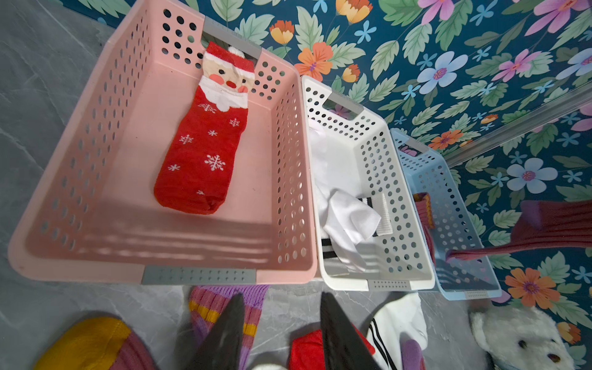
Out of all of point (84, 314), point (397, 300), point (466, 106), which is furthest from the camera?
point (466, 106)

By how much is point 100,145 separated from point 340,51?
0.378m

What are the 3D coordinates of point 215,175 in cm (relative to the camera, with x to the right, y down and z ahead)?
(-8.9, -1.3, 26.4)

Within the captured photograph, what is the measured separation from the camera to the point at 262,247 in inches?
10.56

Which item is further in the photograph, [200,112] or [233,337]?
[200,112]

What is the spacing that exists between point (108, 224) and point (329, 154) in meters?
0.349

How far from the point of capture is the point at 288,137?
309 millimetres

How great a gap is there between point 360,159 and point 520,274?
0.546 metres

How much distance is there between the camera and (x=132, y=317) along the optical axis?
0.184 m

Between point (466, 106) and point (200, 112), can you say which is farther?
point (466, 106)

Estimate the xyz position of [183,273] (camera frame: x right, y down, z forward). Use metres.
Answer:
(-0.072, 0.057, 0.145)

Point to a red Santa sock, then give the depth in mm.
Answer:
[205, 144], 271 mm

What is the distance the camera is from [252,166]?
31.2cm

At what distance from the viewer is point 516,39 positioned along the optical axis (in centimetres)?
38.2

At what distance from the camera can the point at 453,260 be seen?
17.82 inches

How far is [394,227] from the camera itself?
361 mm

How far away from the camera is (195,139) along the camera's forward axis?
0.270m

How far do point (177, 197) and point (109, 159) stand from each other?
0.237ft
